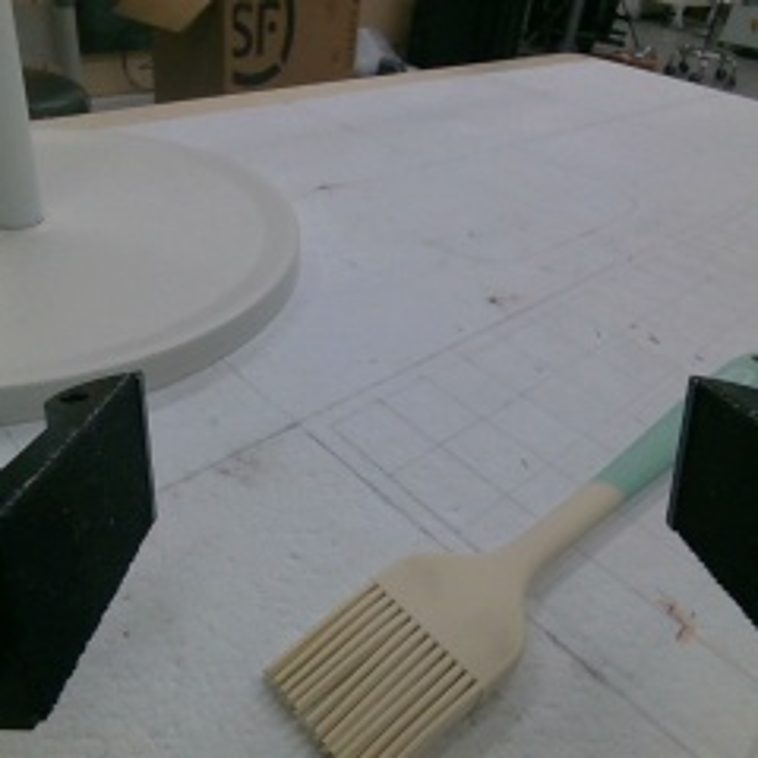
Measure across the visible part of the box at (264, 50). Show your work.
True size ≈ 59.3 cm
Edge pixels: (153, 50), (352, 50)
Size in the image = 352 - 153 = 199 px
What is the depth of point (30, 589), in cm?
7.0
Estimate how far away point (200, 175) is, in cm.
30.9
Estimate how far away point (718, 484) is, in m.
0.091
